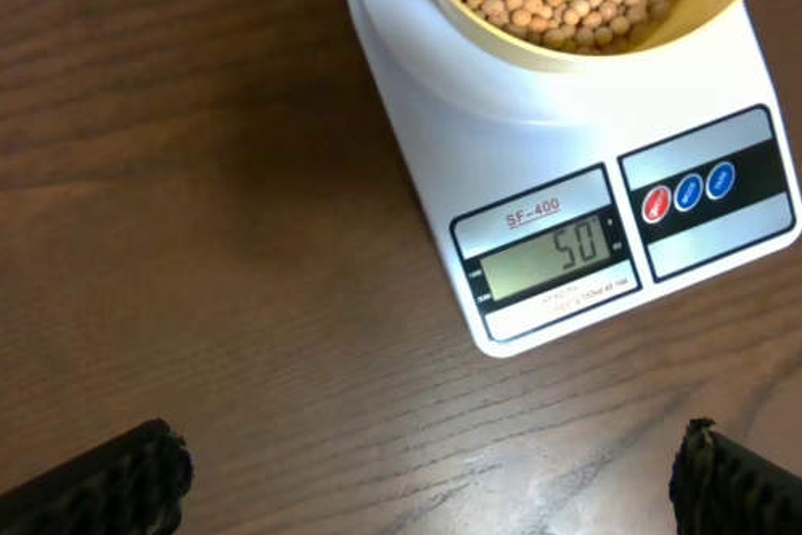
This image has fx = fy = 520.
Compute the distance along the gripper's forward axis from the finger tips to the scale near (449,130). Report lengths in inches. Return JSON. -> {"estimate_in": 5}
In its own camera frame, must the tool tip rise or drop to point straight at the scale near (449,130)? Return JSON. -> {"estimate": "up"}
